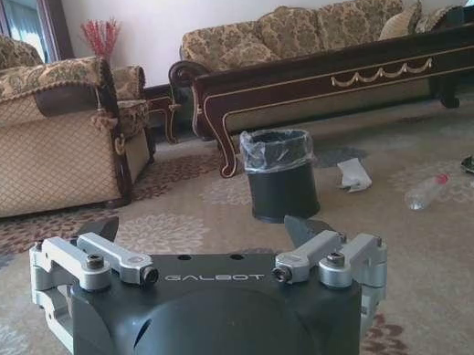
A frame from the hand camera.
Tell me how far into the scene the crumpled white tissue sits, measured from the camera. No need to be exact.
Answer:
I'd say 1.29 m.
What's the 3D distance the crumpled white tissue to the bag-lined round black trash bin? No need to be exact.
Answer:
About 0.37 m apart.
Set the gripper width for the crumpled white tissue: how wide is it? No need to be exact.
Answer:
0.10 m or so.
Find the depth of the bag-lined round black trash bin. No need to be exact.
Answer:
1.10 m from the camera.
